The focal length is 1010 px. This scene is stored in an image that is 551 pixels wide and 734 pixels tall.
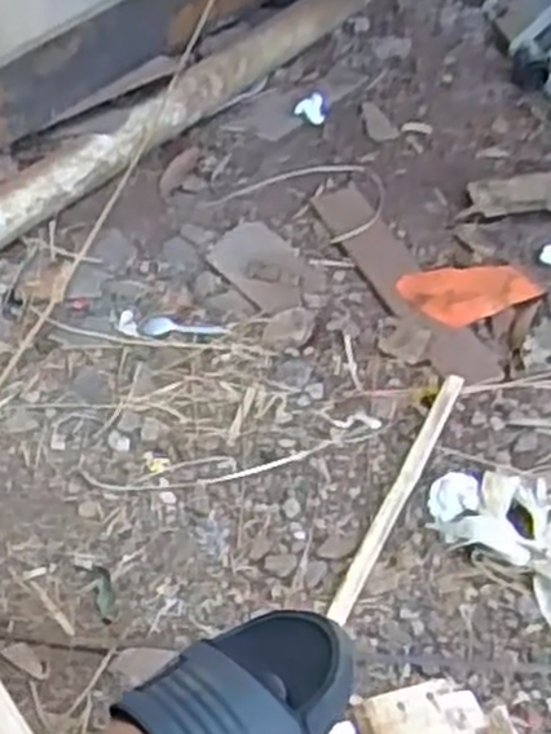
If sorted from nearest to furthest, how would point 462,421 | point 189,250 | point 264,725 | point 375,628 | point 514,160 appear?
point 264,725
point 375,628
point 462,421
point 189,250
point 514,160

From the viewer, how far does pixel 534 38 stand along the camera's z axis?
2.260 meters

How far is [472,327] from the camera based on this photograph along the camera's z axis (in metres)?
1.648

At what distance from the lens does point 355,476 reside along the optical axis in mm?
1417

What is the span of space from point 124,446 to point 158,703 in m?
0.879

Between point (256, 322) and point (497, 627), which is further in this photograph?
point (256, 322)

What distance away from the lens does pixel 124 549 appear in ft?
4.251

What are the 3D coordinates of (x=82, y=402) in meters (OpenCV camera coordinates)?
(-0.289, 0.052, 1.503)

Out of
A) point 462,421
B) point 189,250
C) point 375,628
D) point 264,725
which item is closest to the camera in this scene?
point 264,725

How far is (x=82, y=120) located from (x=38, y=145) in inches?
3.93

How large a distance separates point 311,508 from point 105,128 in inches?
34.79

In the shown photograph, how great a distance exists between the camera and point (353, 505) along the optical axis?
4.517 ft

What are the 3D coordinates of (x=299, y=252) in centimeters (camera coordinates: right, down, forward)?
(3.4, -18.5, 177.4)

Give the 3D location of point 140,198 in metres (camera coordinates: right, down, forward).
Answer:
(-0.244, -0.295, 1.857)

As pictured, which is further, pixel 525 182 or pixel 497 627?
pixel 525 182

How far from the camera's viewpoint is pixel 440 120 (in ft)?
6.805

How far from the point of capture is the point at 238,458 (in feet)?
4.689

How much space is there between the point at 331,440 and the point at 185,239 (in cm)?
52.3

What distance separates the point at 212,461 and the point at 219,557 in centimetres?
16.5

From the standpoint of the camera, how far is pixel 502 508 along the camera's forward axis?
4.453 ft

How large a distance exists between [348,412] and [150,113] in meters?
0.741

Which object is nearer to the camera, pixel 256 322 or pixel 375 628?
pixel 375 628

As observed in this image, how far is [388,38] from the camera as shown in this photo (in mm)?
2273
